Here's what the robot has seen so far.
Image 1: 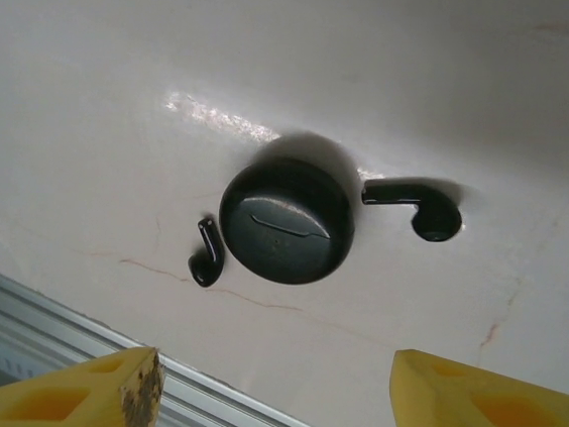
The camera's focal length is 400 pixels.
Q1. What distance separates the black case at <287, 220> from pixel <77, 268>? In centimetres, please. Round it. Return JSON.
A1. {"result_cm": 15}

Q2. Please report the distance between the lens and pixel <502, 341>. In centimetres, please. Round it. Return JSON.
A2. {"result_cm": 16}

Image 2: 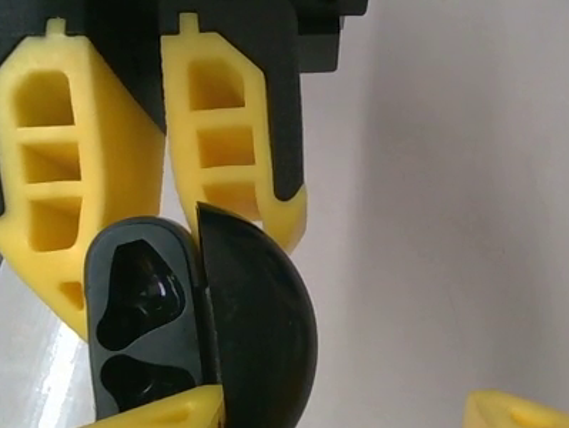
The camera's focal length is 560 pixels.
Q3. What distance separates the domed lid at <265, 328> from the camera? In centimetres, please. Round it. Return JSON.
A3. {"result_cm": 9}

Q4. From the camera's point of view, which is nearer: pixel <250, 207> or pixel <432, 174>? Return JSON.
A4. {"result": "pixel <250, 207>"}

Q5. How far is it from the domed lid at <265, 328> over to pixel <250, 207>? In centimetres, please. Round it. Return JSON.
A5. {"result_cm": 3}

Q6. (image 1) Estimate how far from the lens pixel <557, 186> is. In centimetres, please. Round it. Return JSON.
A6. {"result_cm": 12}

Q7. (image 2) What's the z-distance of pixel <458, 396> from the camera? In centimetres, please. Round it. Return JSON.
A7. {"result_cm": 29}

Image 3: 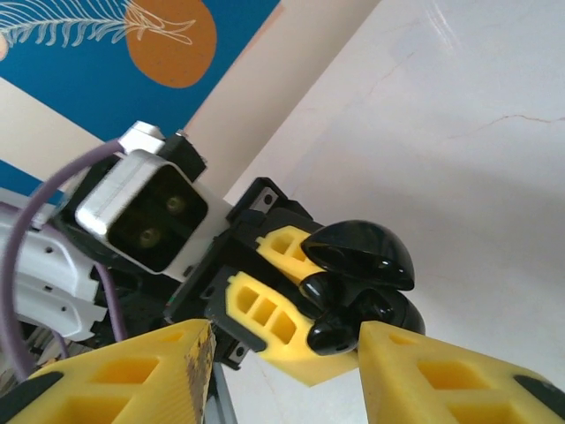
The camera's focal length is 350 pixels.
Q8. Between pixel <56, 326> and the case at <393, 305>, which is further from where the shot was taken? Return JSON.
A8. {"result": "pixel <56, 326>"}

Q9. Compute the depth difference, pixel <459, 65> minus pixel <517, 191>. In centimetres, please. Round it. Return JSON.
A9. {"result_cm": 12}

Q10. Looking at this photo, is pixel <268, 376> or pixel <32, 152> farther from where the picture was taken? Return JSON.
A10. {"result": "pixel <32, 152>"}

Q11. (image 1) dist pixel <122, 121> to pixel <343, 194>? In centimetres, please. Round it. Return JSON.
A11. {"result_cm": 9}

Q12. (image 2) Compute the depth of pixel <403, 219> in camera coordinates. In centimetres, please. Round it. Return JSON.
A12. {"result_cm": 33}

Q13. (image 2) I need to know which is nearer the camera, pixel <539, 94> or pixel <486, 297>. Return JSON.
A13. {"result": "pixel <486, 297>"}

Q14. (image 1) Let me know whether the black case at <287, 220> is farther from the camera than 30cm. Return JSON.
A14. {"result": false}

